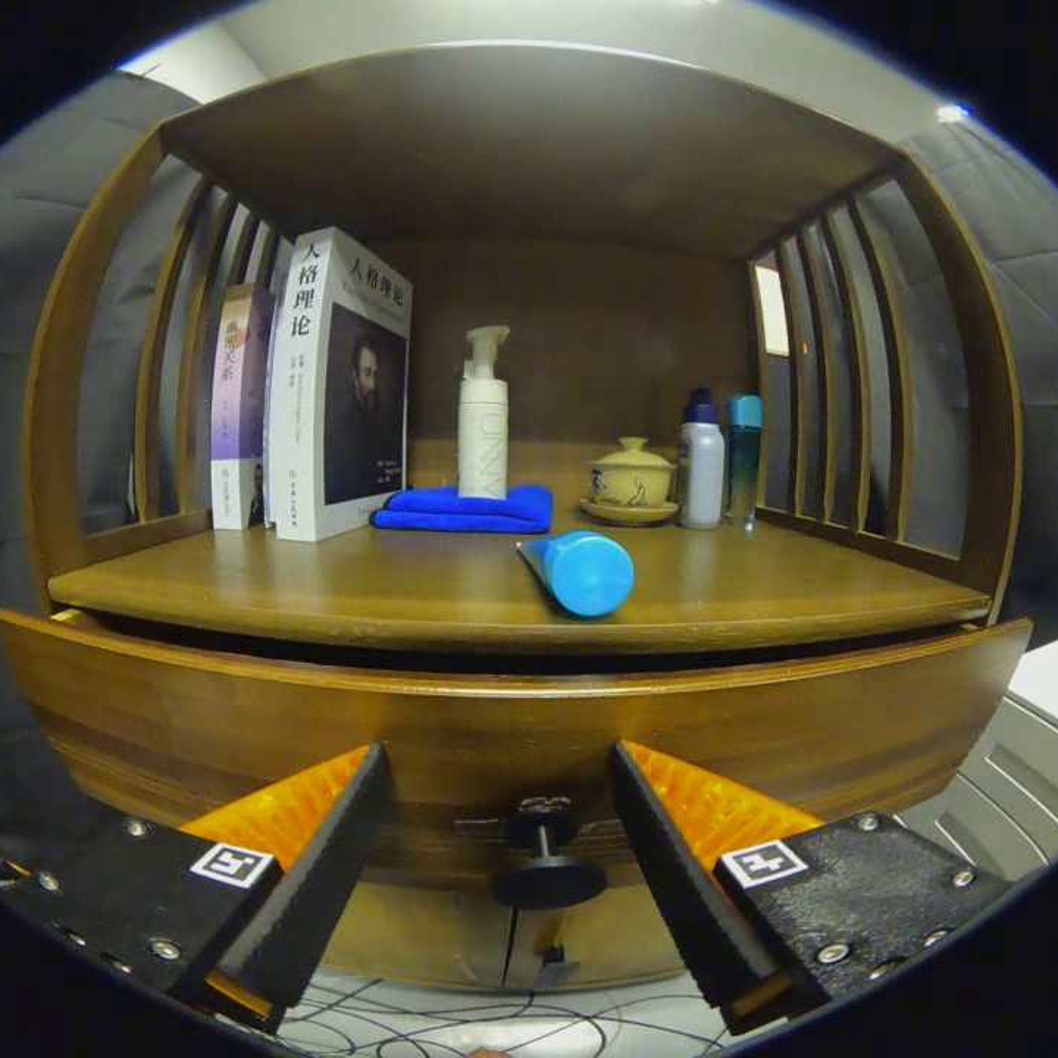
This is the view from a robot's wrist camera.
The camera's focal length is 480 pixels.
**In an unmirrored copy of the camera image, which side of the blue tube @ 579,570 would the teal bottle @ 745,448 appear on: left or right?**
right

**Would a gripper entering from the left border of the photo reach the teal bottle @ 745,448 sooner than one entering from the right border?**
no

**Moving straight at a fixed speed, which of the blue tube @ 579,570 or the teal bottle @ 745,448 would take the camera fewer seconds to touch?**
the blue tube

